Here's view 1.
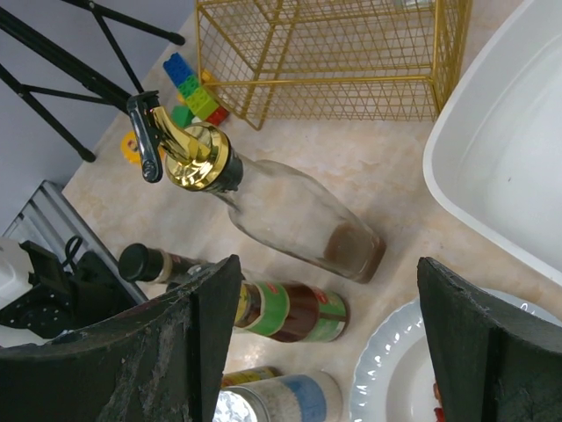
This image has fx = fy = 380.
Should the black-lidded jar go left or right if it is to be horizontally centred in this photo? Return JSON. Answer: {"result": "right"}
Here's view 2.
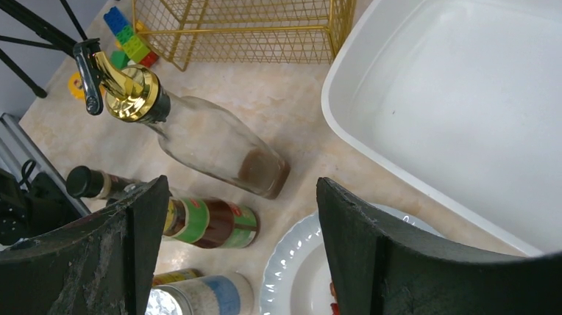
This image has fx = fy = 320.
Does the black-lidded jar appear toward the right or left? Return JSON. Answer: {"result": "left"}
